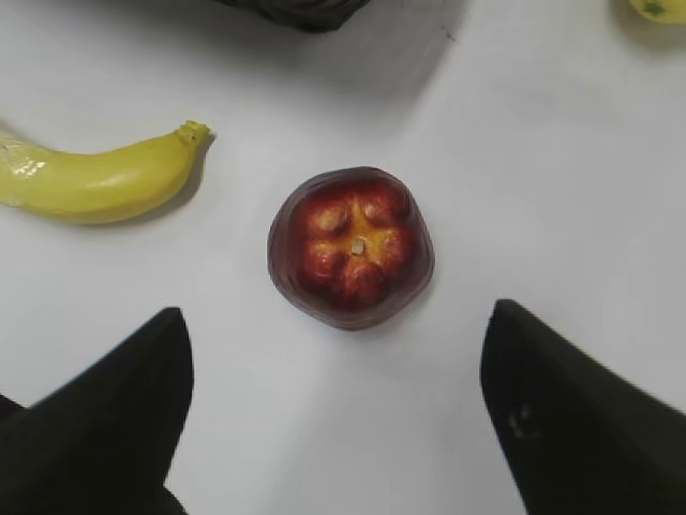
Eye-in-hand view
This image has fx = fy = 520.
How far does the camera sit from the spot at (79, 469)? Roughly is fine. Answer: around 7 centimetres
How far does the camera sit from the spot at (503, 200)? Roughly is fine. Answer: around 25 centimetres
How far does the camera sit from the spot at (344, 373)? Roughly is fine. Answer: around 26 centimetres
